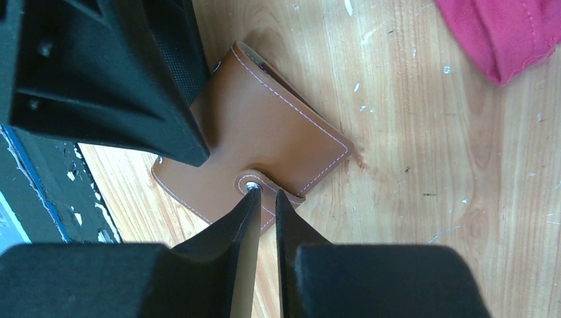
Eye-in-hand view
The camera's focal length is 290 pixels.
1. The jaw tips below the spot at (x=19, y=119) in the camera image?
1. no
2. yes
2
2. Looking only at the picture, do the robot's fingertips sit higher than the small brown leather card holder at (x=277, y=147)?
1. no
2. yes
1
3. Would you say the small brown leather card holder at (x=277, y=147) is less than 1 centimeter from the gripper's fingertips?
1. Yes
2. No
2
